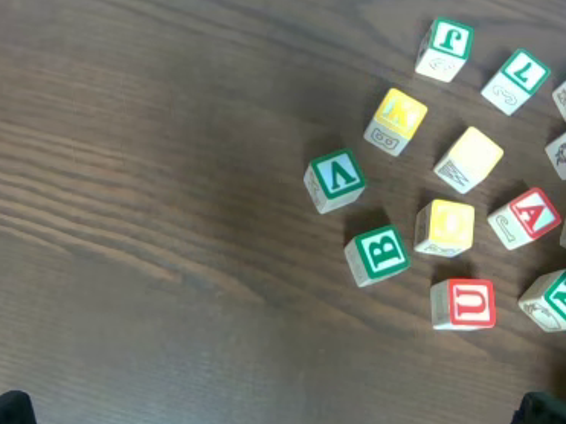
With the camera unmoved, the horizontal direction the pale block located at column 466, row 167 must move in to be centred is left.
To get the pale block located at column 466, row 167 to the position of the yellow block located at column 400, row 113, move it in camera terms 0.04 m to the left, 0.04 m up and 0.00 m forward.
